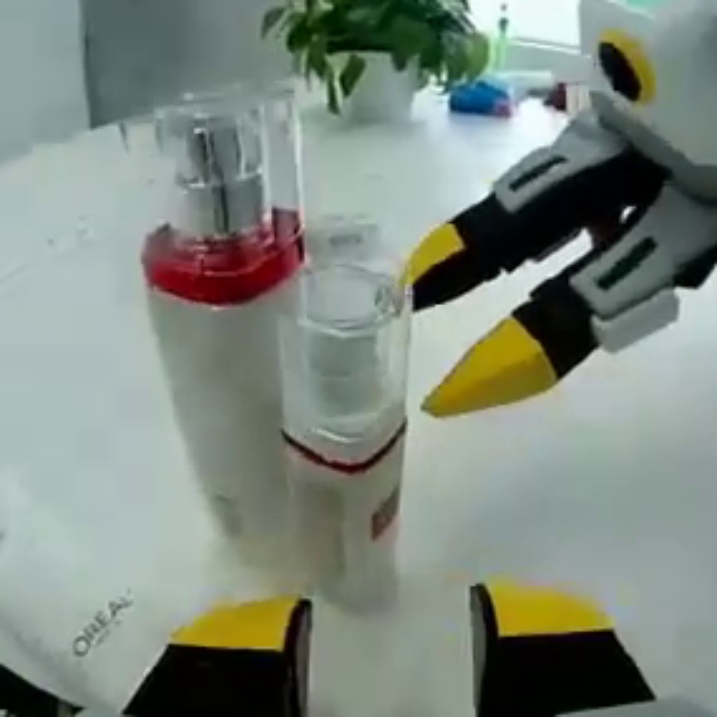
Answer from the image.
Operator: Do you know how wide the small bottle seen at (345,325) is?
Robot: Around 0.032 metres
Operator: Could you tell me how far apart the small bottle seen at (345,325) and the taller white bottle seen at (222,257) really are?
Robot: Around 0.036 metres
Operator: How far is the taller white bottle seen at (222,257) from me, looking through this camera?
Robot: Around 0.126 metres
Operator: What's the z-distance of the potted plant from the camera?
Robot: Around 0.745 metres
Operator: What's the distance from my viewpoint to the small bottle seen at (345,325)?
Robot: Around 0.118 metres
